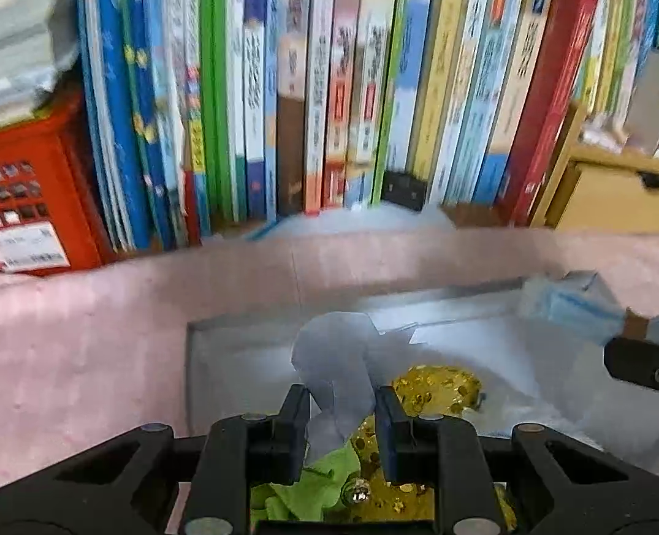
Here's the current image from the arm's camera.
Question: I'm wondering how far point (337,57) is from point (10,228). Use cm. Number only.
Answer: 27.0

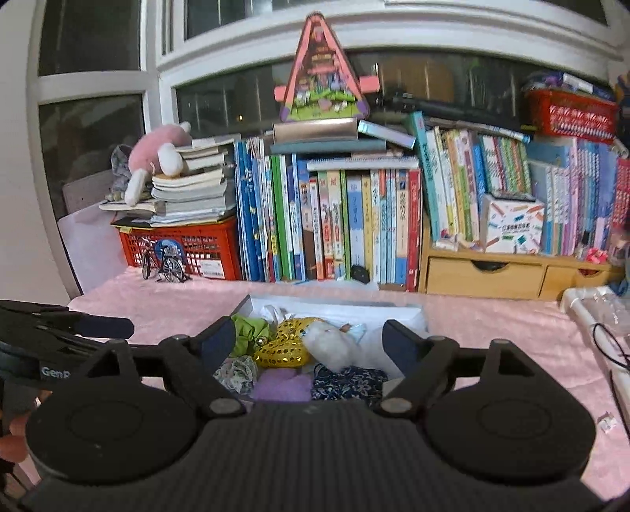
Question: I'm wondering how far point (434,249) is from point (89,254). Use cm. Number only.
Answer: 79.4

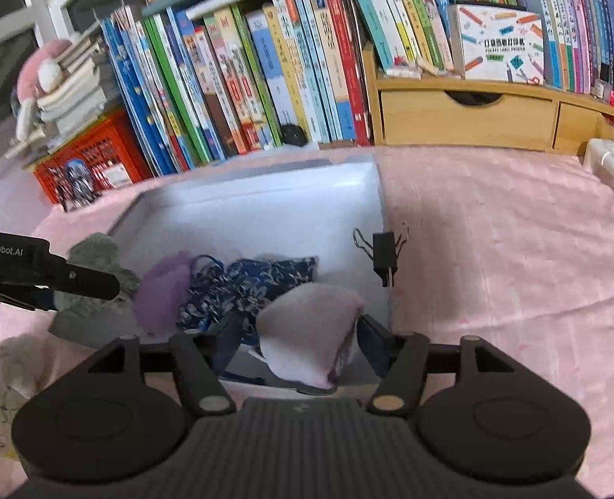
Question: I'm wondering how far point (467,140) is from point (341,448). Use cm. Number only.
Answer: 36.8

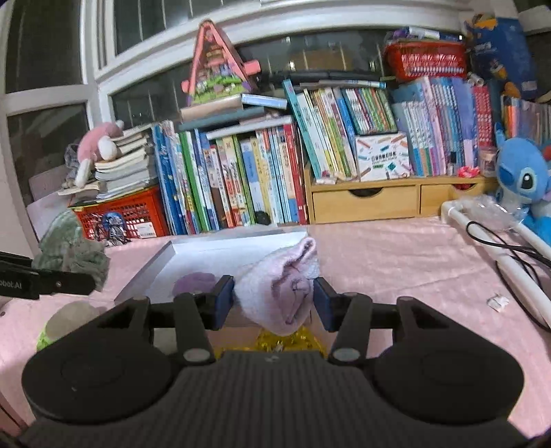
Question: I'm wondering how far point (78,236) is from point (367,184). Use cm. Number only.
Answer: 51.4

